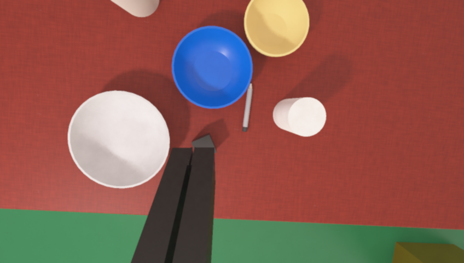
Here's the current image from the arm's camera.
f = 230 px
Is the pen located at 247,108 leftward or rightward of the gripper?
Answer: Right.
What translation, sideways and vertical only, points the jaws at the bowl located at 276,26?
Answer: Right: 10.3 cm / up: 4.0 cm.
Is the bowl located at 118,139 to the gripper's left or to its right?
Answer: Left.
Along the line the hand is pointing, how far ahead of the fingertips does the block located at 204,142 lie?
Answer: About 22.0 cm.
